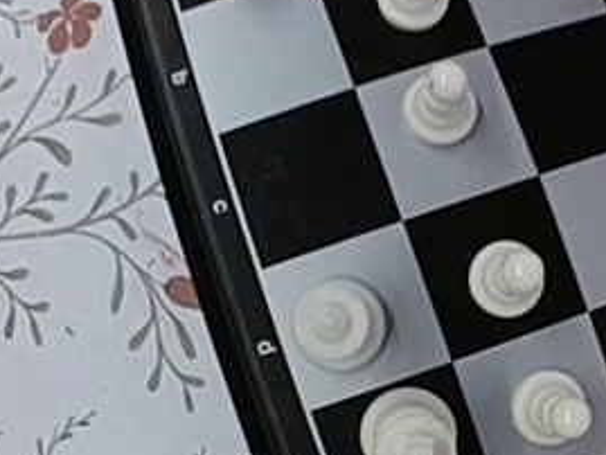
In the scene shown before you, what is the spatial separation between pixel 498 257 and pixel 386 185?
0.094ft

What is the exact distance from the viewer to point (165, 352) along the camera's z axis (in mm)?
179

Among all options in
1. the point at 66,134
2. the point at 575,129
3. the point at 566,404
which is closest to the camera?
the point at 566,404

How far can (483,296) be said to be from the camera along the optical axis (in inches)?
6.06

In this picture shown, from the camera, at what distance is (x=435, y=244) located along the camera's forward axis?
0.526ft

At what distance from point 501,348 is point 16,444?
0.12m

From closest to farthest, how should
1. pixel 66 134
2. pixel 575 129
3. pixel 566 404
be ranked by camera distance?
pixel 566 404 → pixel 575 129 → pixel 66 134

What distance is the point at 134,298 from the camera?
0.596 feet

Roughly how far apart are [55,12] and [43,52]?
0.01 m

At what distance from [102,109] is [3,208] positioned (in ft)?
0.12

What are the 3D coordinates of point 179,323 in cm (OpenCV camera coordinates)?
(-3.0, 2.2, 18.0)

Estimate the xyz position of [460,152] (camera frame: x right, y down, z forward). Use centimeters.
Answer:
(3.4, -1.6, 16.3)

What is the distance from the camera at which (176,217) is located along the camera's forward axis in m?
0.17

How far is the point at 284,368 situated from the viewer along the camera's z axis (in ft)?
0.52

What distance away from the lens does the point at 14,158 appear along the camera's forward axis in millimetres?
190

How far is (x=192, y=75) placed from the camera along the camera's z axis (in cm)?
17.1

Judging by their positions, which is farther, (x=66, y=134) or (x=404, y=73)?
(x=66, y=134)

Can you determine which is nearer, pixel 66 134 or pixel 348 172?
pixel 348 172

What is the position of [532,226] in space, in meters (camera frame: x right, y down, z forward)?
(0.049, -0.001, 0.159)

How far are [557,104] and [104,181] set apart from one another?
0.358 ft

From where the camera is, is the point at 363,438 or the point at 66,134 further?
the point at 66,134

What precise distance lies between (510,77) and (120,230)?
3.88 inches

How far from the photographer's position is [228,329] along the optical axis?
162 millimetres
